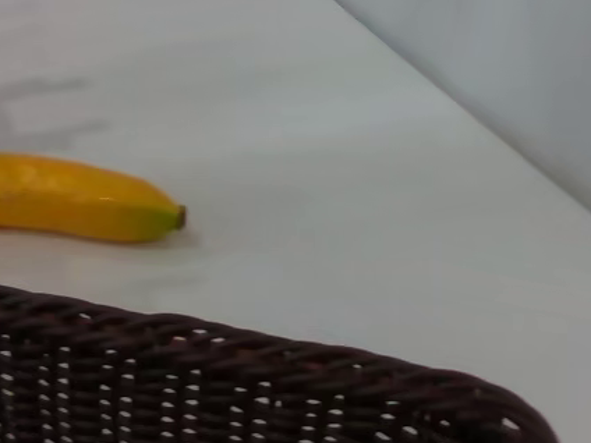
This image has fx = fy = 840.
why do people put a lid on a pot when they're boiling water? it keeps the heat in so the water boils faster.
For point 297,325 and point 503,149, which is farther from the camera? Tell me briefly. Between point 297,325 and point 503,149, the more distant from the lens is point 503,149.
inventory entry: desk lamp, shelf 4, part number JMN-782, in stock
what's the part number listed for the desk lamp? the part number is JMN-782.
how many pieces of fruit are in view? just one
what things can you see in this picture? a banana, a dark woven basket and a white surface
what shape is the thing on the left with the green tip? it's long and rounded, narrowing toward the tip.
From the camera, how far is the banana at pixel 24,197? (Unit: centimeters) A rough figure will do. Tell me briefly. From the viewpoint of this photo, the banana at pixel 24,197 is 46 cm away.
